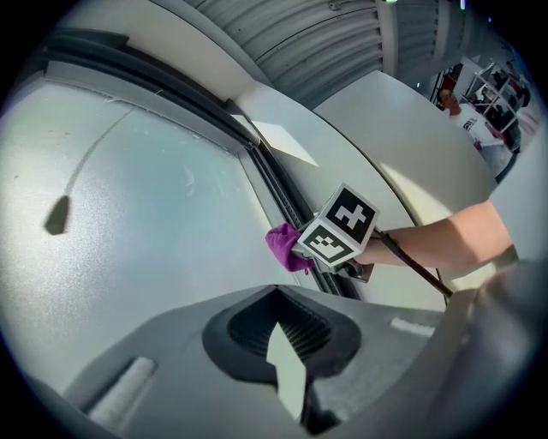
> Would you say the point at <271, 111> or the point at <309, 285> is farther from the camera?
the point at <271, 111>
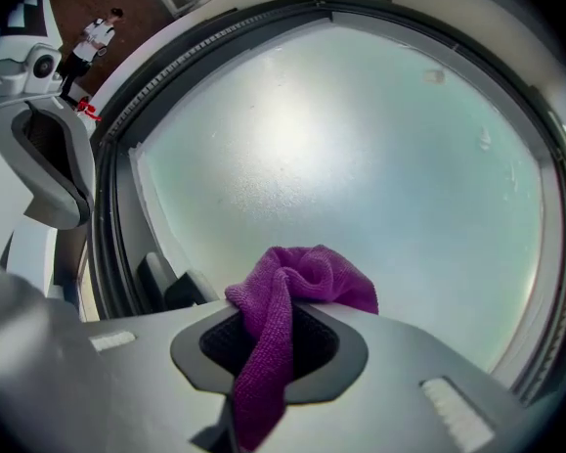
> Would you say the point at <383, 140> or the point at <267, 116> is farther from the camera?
the point at <267, 116>
